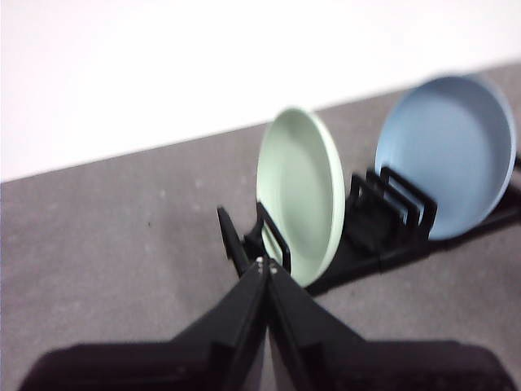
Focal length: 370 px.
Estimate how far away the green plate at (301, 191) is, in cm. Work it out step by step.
Physical size ≈ 19.2 cm
Edges: (291, 108), (311, 283)
Size in pixels = √((311 − 291)² + (283 − 108)²) = 176 px
Depth = focal length × physical size ÷ size in pixels = 370 × 19.2 ÷ 176 = 40.4 cm
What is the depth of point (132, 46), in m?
0.685
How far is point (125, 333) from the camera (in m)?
0.411
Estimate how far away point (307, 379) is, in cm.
6.8
